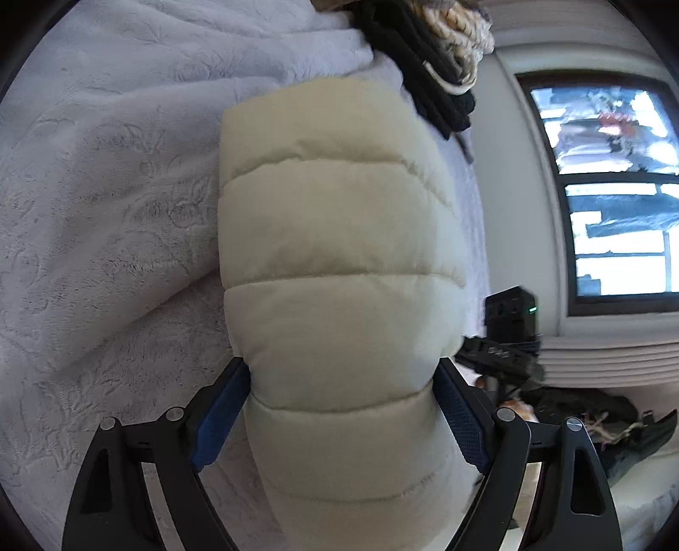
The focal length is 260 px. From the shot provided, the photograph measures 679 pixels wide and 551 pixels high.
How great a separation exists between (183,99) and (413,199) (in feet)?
0.579

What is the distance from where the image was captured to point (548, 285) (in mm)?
982

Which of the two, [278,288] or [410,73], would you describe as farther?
[410,73]

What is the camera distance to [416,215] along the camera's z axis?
0.323 ft

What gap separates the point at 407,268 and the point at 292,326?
4.8 centimetres

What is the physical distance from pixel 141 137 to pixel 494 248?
4.245ft

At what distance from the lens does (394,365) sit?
0.301 feet

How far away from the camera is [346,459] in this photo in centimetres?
9.0

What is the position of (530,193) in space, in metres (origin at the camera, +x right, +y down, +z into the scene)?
(0.854, -0.436, 0.909)

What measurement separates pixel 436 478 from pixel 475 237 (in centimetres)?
58.5

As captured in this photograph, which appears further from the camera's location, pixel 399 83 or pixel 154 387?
pixel 399 83

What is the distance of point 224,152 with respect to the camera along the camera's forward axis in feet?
0.351

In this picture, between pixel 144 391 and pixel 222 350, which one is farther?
pixel 222 350

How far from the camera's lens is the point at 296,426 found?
0.094 m

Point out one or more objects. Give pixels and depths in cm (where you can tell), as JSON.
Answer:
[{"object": "pale lilac fleece blanket", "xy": [106, 191]}, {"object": "window", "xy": [611, 191]}, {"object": "cream quilted puffer jacket", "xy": [340, 237], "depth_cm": 8.9}]

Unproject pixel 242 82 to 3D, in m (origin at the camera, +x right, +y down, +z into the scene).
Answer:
(-0.081, -0.167, 0.150)

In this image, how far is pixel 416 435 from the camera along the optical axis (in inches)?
3.73

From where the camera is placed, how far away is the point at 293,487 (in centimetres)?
9.5
